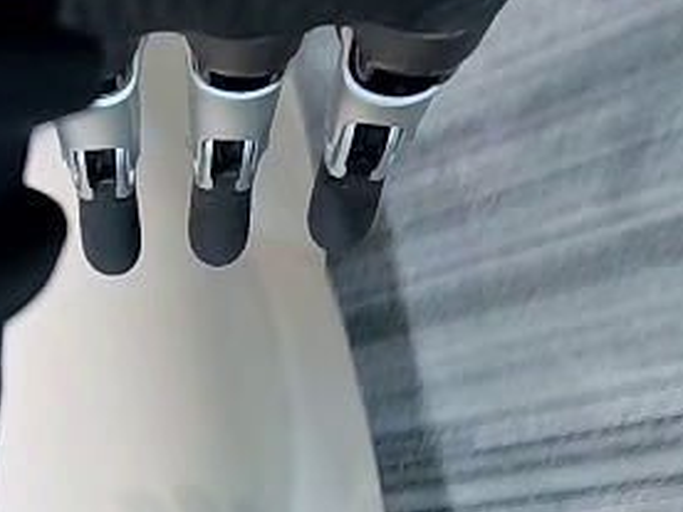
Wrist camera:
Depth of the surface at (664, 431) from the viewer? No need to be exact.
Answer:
Approximately 61 centimetres.
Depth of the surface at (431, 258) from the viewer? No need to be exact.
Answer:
Approximately 69 centimetres.
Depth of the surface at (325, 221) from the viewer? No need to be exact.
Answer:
Approximately 18 centimetres.
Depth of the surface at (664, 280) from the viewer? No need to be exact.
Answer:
Approximately 63 centimetres.
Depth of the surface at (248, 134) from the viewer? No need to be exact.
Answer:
Approximately 17 centimetres.
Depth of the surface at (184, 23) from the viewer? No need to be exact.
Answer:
Approximately 8 centimetres.
